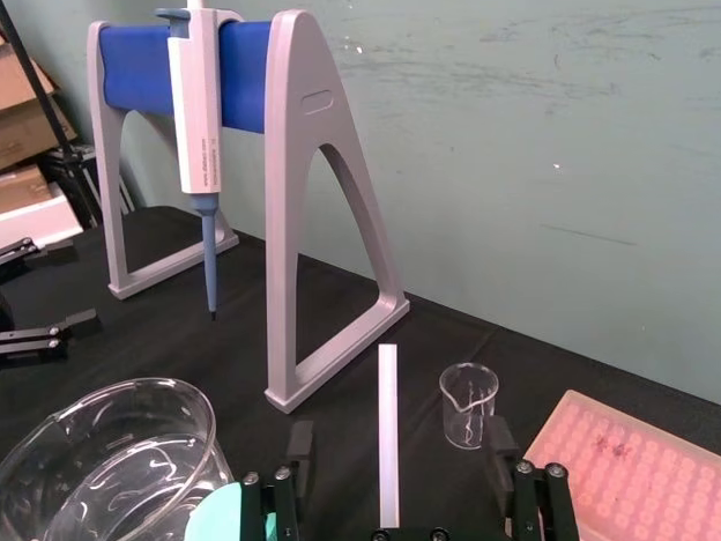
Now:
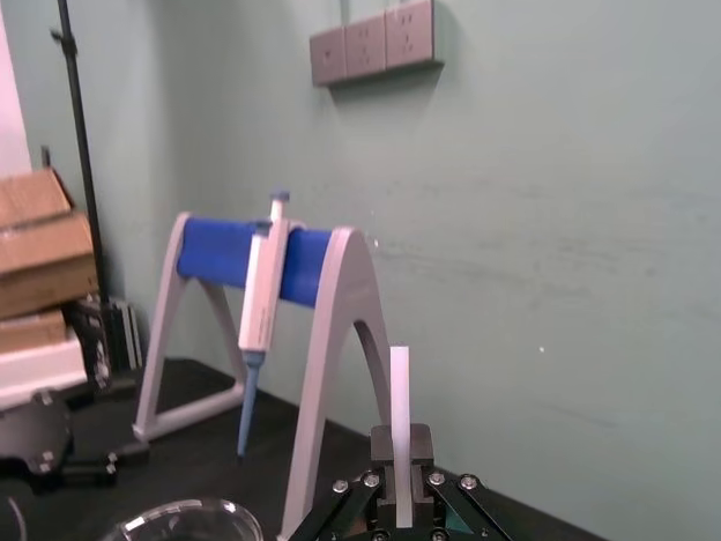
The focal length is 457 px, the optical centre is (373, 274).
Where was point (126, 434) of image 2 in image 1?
[104, 292]
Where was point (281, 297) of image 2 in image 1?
[224, 123]
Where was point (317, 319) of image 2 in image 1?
[268, 147]
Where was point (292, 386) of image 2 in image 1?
hidden
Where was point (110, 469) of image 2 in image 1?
[53, 344]
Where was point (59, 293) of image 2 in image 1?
[28, 145]
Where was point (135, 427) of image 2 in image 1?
[111, 285]
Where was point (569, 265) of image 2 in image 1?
[597, 56]
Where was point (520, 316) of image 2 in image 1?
[532, 128]
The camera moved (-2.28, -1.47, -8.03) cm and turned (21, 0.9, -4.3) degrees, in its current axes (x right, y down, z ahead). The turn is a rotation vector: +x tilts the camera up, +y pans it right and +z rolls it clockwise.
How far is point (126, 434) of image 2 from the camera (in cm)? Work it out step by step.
Same point in image 1: (104, 292)
Lens distortion: small
With the camera's turn undone = (104, 292) rotated by (-21, -0.9, 4.3) degrees = (65, 448)
Shift in x = 65 - 126 = -61 px
Pixels from centre = 65 - 373 = -308 px
Depth = (focal length * move right - pixels from centre * move ahead) / shift = (457 * (-2.28) - (-308) * (-8.03)) / (-61) = (-1041.96 - 2473.24) / (-61) = -3515.2 / (-61) = 57.6 cm
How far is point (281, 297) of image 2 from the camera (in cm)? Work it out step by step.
Same point in image 1: (224, 123)
Lens distortion: small
With the camera's turn undone = (224, 123) rotated by (-21, -0.9, 4.3) degrees = (229, 285)
Shift in x = 229 - 281 = -52 px
Pixels from centre = 229 - 373 = -144 px
Depth = (focal length * move right - pixels from centre * move ahead) / shift = (457 * (-2.28) - (-144) * (-8.03)) / (-52) = (-1041.96 - 1156.32) / (-52) = -2198.28 / (-52) = 42.3 cm
